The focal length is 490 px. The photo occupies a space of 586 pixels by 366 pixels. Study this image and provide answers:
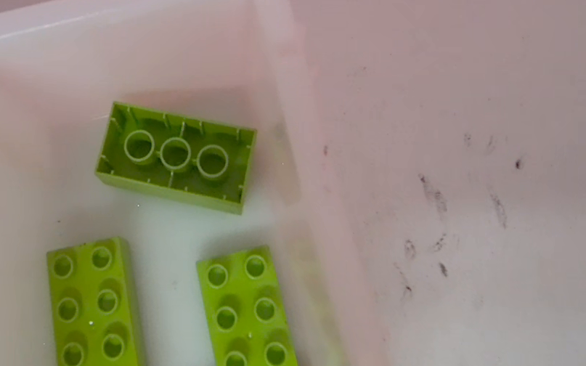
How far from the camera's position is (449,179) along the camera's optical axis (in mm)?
236

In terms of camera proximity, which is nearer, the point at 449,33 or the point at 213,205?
the point at 213,205

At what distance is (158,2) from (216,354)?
0.127m

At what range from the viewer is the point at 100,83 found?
0.186 metres

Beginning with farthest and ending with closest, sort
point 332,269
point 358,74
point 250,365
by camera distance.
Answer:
point 358,74
point 250,365
point 332,269

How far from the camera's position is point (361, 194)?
0.754ft

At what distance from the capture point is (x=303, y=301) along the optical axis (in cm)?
21.2

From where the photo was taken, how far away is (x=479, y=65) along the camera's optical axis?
0.820ft

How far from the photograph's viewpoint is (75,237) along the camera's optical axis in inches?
8.08

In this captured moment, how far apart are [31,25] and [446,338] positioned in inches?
7.72

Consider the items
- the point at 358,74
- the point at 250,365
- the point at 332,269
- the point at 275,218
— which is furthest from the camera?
the point at 358,74

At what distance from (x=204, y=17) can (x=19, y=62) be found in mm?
68

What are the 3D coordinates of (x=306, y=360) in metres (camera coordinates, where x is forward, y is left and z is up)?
(0.208, -0.003, -0.067)

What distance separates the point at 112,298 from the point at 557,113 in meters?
0.207

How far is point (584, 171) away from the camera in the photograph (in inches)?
9.56

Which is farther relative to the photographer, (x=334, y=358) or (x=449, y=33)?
(x=449, y=33)

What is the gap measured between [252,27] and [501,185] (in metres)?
0.133

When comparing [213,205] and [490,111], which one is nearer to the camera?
[213,205]

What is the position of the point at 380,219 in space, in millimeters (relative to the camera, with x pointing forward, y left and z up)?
(228, -35, -15)

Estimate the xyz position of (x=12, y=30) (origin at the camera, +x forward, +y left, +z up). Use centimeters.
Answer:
(14.7, 9.4, 4.8)

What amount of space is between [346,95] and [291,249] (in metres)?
0.074

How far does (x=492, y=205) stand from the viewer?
0.772 ft

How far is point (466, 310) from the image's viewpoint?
22.4cm
